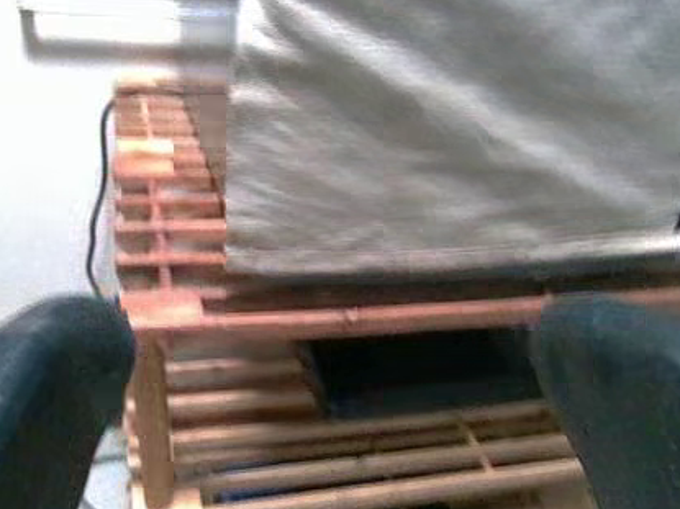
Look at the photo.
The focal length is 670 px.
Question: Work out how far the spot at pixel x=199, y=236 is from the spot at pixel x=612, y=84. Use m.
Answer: 0.299 meters

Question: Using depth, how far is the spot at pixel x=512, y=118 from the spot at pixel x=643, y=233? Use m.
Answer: 0.145 meters

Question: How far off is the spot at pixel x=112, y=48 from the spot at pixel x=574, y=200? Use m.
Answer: 0.571 meters

